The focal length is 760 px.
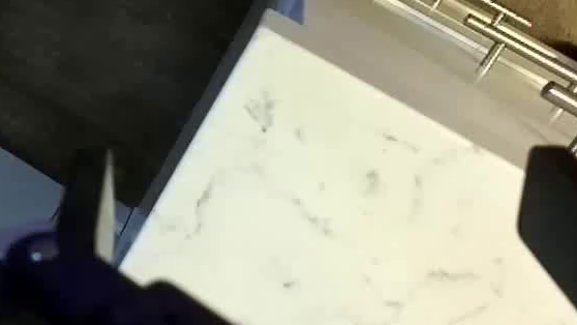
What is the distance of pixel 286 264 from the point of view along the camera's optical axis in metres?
0.372

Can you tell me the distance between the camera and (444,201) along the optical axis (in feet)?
1.187

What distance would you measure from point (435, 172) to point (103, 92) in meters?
1.002

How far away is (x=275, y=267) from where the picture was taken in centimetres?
37.1

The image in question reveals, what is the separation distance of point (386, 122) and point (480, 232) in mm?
69

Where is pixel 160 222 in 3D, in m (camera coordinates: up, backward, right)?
(-0.029, -0.369, -0.063)

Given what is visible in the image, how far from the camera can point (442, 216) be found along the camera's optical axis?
36.5 cm

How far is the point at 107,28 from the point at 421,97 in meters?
0.945

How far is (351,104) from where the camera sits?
0.346 meters

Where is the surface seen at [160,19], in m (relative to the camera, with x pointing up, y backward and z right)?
(0.235, -1.218, -0.209)

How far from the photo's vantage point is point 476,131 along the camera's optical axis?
37.3cm

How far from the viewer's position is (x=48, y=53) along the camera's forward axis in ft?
4.117

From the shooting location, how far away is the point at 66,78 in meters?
1.269

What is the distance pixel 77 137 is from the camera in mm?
1310

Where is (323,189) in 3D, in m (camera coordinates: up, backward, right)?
(-0.012, -0.362, 0.015)

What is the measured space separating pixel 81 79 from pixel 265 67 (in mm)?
994
